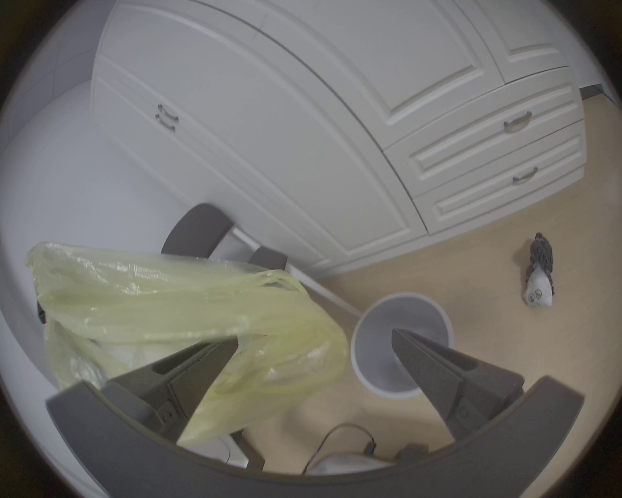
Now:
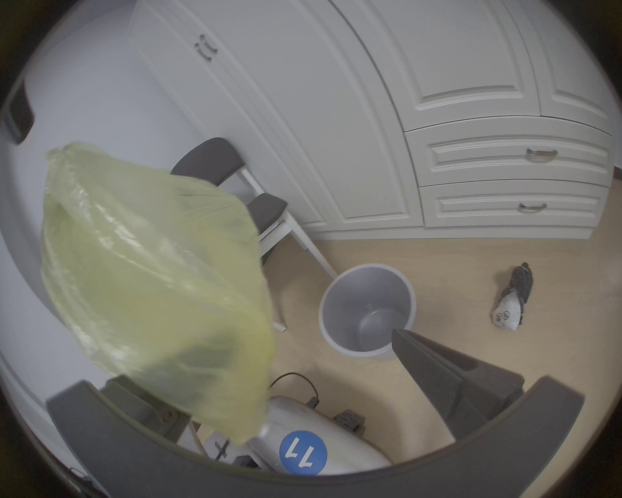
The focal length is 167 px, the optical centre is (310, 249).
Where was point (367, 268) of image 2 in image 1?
[388, 301]
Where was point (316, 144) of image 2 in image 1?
[299, 188]
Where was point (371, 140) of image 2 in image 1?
[352, 169]
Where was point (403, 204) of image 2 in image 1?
[401, 220]
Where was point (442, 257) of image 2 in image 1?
[455, 257]
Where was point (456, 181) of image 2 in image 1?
[446, 180]
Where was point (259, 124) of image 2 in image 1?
[237, 183]
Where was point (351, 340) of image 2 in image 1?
[392, 375]
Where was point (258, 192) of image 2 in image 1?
[254, 247]
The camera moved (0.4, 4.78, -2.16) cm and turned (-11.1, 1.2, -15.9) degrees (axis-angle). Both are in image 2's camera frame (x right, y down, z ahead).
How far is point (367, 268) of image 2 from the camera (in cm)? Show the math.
In image 1: (388, 301)
Lens distortion: too large to triangulate
Depth ≈ 42.5 cm
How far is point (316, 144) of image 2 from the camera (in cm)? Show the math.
In image 1: (299, 188)
Lens distortion: too large to triangulate
Depth ≈ 51.0 cm
